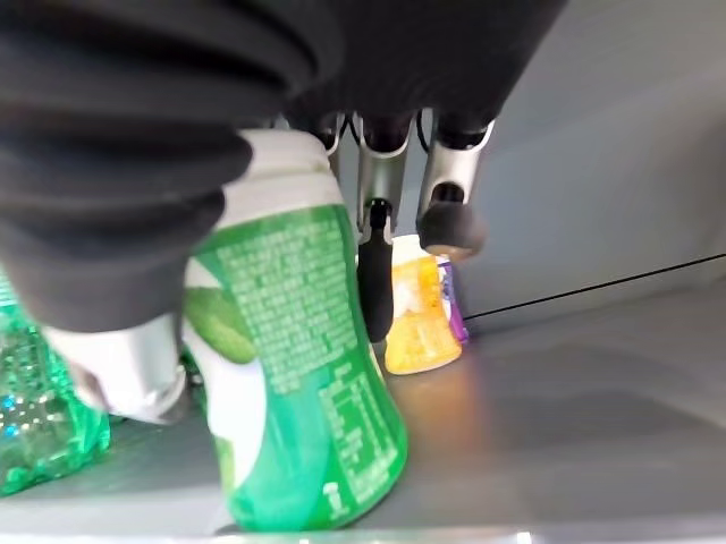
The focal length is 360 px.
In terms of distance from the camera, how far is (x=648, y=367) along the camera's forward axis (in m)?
0.15

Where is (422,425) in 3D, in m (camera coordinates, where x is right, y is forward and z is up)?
(0.031, 0.146, -0.055)

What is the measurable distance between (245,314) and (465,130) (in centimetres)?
8.7

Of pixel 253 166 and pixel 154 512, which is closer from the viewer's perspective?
pixel 253 166

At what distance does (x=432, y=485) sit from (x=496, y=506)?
0.063 feet

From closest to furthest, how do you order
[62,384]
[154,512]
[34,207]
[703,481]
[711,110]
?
[34,207]
[703,481]
[154,512]
[62,384]
[711,110]

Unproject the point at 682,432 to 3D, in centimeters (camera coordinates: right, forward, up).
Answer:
(8.8, 9.3, -3.7)

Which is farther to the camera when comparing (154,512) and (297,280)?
(154,512)

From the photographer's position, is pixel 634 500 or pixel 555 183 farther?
pixel 555 183

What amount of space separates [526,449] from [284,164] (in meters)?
0.10

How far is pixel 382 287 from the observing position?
0.14 m

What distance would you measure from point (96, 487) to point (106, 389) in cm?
13.8

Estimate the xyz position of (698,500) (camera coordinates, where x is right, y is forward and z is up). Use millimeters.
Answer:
(68, 68, -41)

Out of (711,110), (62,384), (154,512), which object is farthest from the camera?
(711,110)

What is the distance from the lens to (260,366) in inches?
3.21

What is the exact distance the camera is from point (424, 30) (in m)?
0.06

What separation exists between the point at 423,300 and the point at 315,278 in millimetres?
179

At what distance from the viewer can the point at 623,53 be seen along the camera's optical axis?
319mm

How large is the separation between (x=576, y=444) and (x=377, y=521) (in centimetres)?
6.1

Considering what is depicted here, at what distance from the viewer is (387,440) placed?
3.72 inches

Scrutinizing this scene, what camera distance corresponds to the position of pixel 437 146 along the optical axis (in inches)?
4.76

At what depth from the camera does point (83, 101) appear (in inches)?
1.66

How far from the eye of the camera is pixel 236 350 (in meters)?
0.08
